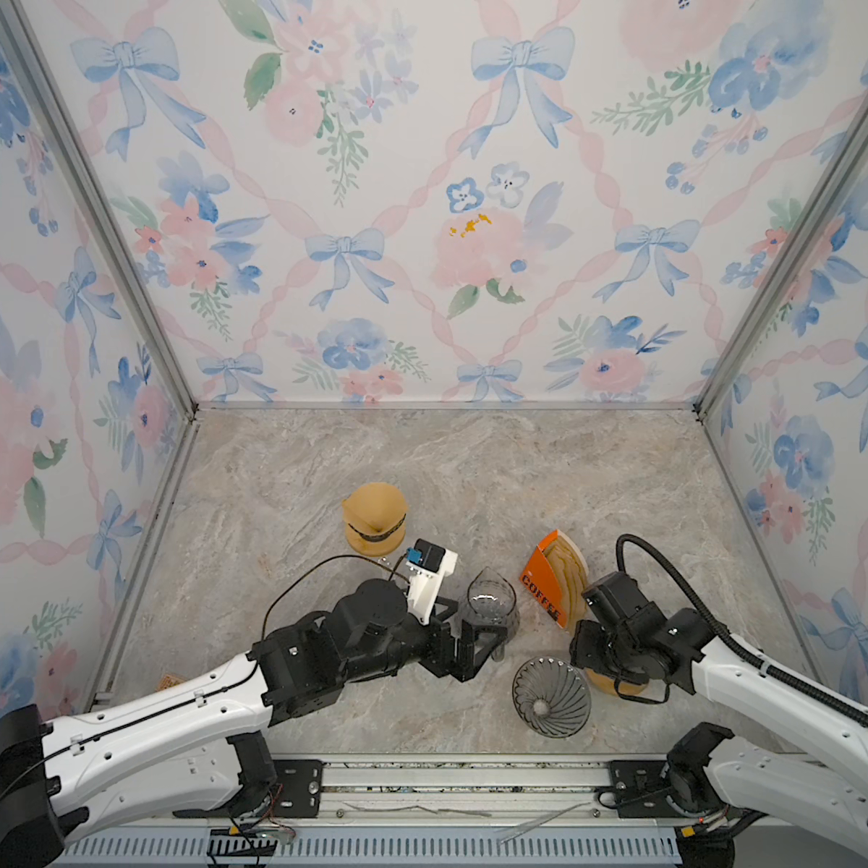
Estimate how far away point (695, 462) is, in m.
1.152
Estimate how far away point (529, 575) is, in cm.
92.9
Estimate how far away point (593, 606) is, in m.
0.699
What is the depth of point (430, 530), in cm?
103.7
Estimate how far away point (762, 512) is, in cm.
109.1
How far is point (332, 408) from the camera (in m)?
1.251
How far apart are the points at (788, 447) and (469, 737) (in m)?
0.790
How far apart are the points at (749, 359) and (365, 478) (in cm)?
84.5
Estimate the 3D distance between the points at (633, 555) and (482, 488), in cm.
31.0
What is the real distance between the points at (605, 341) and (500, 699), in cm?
75.7
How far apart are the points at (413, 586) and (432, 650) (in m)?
0.076
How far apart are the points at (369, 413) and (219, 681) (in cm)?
80.3
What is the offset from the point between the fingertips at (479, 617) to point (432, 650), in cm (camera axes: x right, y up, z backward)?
-6.5, -1.5, 8.0
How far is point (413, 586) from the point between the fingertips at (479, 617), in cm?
12.3
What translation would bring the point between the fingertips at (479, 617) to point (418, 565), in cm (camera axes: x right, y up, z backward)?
-8.0, 8.1, 7.0
